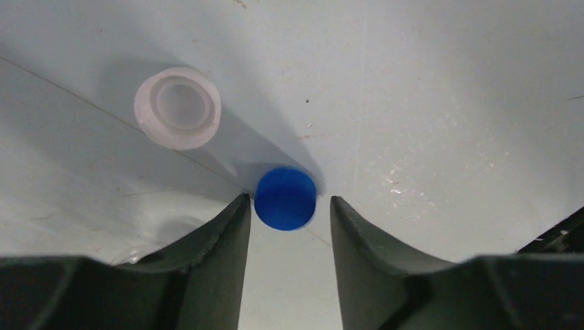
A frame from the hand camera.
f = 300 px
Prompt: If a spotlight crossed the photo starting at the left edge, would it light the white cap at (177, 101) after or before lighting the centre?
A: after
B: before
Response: B

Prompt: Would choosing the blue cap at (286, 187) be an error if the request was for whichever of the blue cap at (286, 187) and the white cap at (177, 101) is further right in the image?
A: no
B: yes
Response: A

